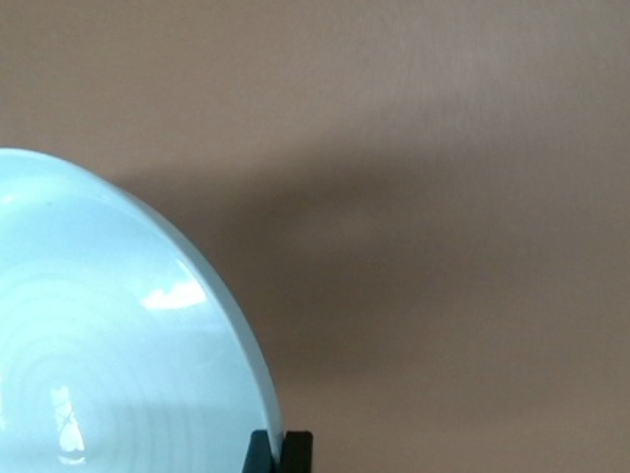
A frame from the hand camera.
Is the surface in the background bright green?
No, the surface is brown.

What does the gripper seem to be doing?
It seems to be gripping a dish by its rim, perhaps to pick it up or set it down.

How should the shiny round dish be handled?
Grip the rim firmly and keep it level.

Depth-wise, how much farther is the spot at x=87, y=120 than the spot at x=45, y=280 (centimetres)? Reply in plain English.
Along the optical axis, the spot at x=87, y=120 lies beyond the spot at x=45, y=280 by 14.0 cm.

